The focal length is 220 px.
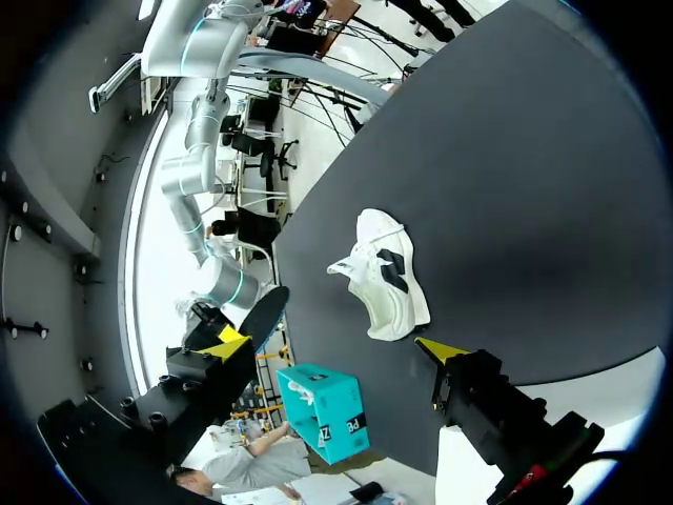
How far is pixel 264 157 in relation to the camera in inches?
112.77

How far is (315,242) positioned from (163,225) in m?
3.426

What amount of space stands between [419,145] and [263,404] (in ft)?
10.574

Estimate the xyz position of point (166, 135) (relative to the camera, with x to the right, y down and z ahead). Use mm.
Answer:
(-3484, -2554, 3090)

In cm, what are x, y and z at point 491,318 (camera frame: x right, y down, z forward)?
(26.0, 9.9, 29.0)

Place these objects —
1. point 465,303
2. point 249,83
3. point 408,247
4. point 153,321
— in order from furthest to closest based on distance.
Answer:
point 249,83 → point 153,321 → point 408,247 → point 465,303

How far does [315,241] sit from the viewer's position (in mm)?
817

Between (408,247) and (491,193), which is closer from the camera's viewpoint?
(491,193)

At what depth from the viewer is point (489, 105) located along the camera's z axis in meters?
0.248

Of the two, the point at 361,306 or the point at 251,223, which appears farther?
the point at 251,223

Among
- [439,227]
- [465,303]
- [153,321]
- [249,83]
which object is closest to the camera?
[465,303]

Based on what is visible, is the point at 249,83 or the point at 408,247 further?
the point at 249,83

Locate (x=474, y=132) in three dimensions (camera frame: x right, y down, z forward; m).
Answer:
(0.250, -0.224, 0.289)

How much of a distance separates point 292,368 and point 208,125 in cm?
98.5

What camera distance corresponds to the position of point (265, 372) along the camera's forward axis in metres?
3.048

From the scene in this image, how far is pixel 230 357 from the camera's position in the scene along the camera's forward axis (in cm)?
7.9

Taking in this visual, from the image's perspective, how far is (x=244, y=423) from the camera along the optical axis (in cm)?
246.4

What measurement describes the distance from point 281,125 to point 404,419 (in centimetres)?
459.6

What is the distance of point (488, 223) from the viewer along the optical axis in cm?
29.6

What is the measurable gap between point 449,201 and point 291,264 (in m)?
0.813

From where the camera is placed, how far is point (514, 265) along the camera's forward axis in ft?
0.845

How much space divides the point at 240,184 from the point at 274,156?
2.249ft

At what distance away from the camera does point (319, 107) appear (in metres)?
2.411
